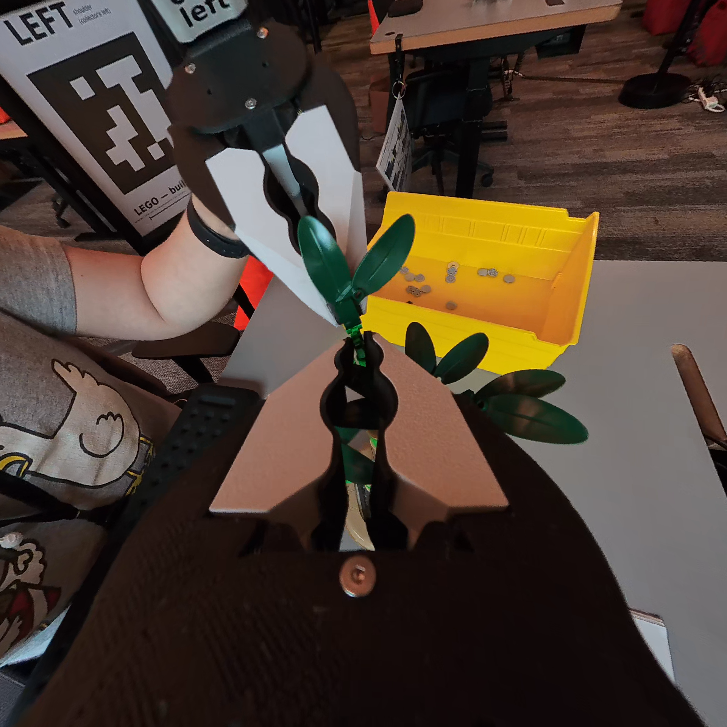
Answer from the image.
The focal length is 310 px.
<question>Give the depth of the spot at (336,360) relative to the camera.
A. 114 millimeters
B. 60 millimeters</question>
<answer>A. 114 millimeters</answer>
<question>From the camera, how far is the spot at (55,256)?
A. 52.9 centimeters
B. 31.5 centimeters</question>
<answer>B. 31.5 centimeters</answer>
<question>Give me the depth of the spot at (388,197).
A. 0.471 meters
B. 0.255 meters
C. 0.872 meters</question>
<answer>A. 0.471 meters</answer>
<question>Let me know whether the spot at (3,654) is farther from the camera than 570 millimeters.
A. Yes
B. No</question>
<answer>B. No</answer>
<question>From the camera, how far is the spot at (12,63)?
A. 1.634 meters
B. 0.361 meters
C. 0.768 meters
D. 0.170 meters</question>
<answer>B. 0.361 meters</answer>
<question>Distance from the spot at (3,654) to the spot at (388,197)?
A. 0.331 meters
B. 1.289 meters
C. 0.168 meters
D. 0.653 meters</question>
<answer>D. 0.653 meters</answer>
